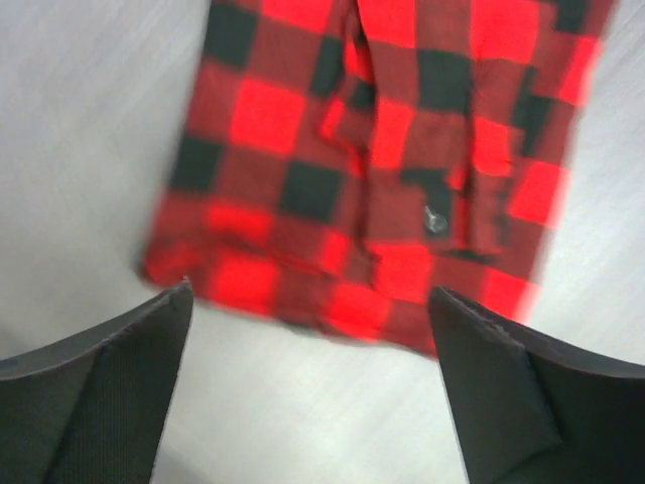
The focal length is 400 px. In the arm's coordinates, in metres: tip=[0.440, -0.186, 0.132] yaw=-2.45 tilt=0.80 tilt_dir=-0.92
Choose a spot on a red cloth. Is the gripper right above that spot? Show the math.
Red cloth: pixel (370, 158)
Where the gripper would land: (308, 260)
Gap right in the picture ≈ 0.037 m
Gap up in the picture ≈ 0.064 m
Picture right, in the arm's axes = (cos(yaw), sin(yaw)) = (cos(-2.45), sin(-2.45)) = (-0.770, -0.638)
Picture up, in the arm's axes = (-sin(yaw), cos(yaw)) = (0.638, -0.770)
Move = gap right × picture right + gap up × picture up = 0.037 × (-0.770, -0.638) + 0.064 × (0.638, -0.770) = (0.012, -0.073) m
New position = tip + move = (0.440, -0.186) + (0.012, -0.073) = (0.452, -0.259) m
Length of the move = √(0.012² + (-0.073)²) = 0.074 m
Lined up (within 0.02 m)? 0.074 ≥ 0.02, so no
